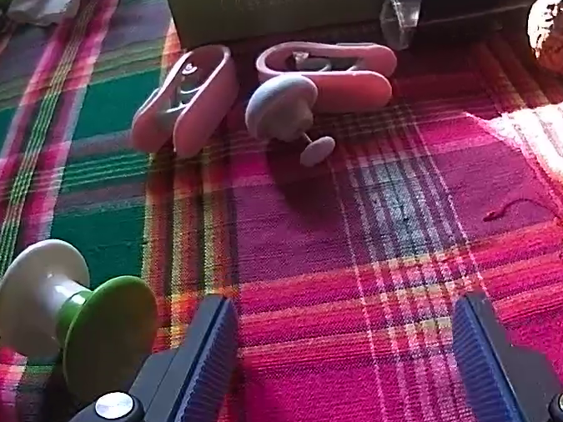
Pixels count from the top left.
How far does the camera sit from the pink clip near column 194, row 97? 16.9 cm.
Estimate the actual length of the pink clip near column 194, row 97. 4.8 cm.
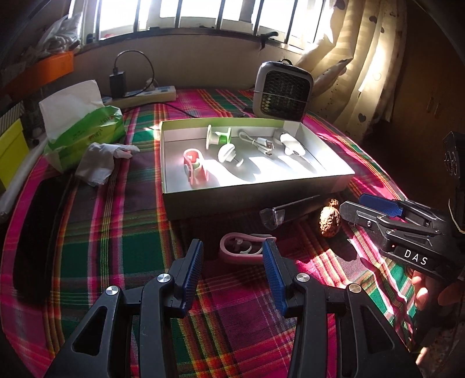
How far does the camera sit from the clip near column 194, row 162? 20.1 cm.
